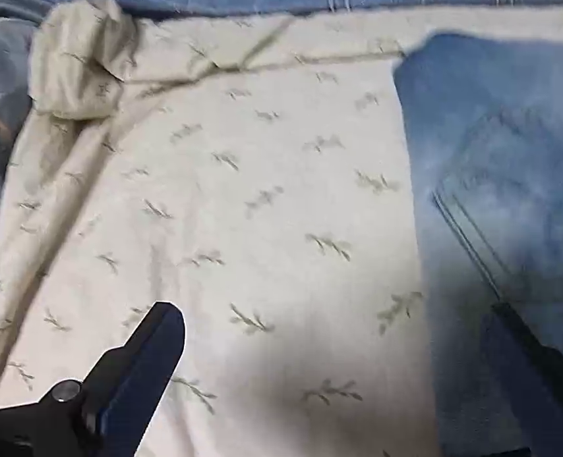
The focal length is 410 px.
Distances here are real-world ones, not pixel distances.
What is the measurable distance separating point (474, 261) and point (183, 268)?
0.511 feet

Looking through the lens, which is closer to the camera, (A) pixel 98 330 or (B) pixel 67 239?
(A) pixel 98 330

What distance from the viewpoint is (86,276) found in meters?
0.244

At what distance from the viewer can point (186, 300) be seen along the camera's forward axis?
0.217 metres

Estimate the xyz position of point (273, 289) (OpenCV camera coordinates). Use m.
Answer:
(-0.005, 0.031, 0.208)

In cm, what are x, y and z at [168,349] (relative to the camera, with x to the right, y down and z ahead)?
(-3.1, 3.3, 10.4)

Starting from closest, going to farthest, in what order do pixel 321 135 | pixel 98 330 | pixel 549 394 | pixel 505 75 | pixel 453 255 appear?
1. pixel 549 394
2. pixel 453 255
3. pixel 505 75
4. pixel 98 330
5. pixel 321 135

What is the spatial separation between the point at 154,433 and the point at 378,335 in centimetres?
12.3

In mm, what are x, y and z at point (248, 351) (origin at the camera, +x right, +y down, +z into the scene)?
(-17, 61, 193)

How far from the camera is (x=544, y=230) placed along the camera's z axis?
14.0cm

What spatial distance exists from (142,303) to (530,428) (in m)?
0.201

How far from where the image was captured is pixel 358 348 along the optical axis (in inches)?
7.09

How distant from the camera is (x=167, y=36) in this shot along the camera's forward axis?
0.360 metres

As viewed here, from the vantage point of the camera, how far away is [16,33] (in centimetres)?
34.7

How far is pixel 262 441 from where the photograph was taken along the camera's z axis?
6.67 inches

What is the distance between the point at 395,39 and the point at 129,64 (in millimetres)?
240

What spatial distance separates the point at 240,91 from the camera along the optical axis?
317 millimetres

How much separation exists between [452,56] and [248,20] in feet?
0.740

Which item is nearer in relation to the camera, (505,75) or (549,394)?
(549,394)

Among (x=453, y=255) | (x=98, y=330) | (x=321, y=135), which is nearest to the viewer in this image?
(x=453, y=255)

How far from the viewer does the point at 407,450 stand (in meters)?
0.151

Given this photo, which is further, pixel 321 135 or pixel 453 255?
pixel 321 135
